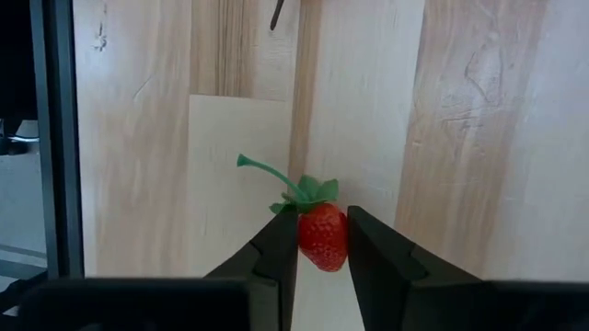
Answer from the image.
Give the end-effector-frame move to the red strawberry at x=322, y=235, all three parts.
Left by 0.0in, down by 0.0in, back by 0.4in
